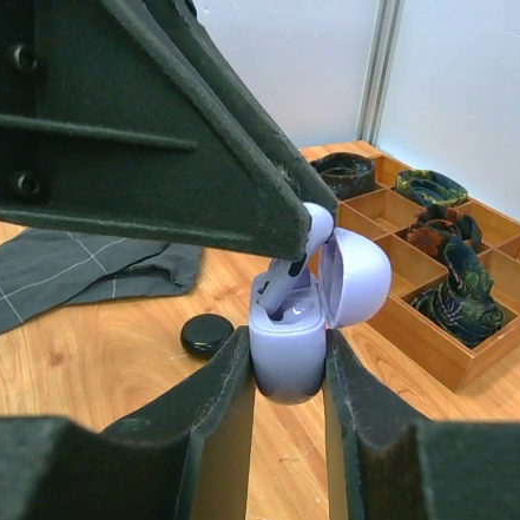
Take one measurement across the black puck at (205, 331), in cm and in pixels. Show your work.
True size: about 4.5 cm
Edges: (186, 351), (221, 316)
Apparent size = sqrt((221 - 186)^2 + (351 - 316)^2) = 49 px
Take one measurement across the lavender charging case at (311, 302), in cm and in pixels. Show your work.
True size: about 4.7 cm
Edges: (255, 376), (361, 236)
Apparent size = sqrt((361 - 255)^2 + (376 - 236)^2) = 176 px
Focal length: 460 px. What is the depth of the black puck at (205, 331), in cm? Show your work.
Depth = focal length * true size / apparent size = 460 * 4.5 / 49 = 42.2 cm
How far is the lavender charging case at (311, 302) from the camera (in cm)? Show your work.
Depth = focal length * true size / apparent size = 460 * 4.7 / 176 = 12.3 cm
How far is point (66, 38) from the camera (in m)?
0.108
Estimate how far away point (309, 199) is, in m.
0.129
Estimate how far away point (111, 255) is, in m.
0.479
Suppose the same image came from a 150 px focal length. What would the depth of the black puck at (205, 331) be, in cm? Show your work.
Depth = focal length * true size / apparent size = 150 * 4.5 / 49 = 13.8 cm
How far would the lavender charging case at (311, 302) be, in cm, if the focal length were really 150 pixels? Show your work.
Depth = focal length * true size / apparent size = 150 * 4.7 / 176 = 4.0 cm
